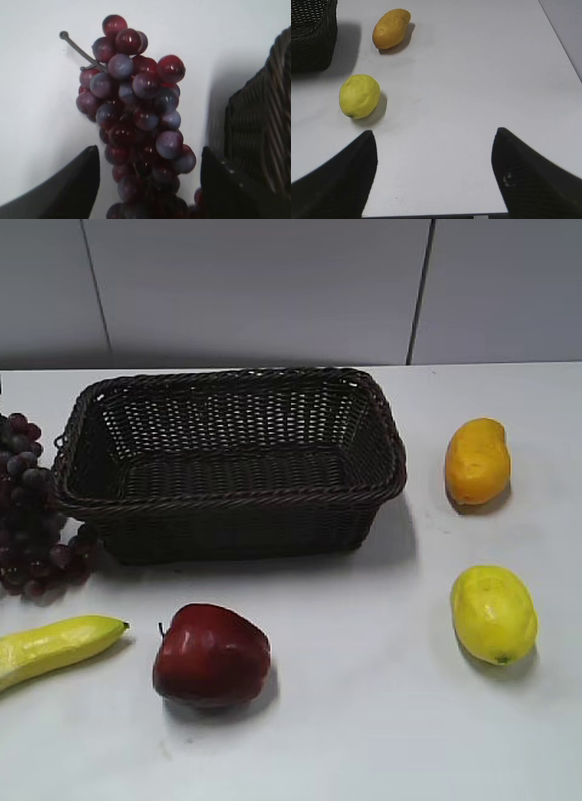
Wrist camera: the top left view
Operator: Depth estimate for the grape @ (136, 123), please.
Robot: 15.2cm
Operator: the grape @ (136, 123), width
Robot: 1.7cm
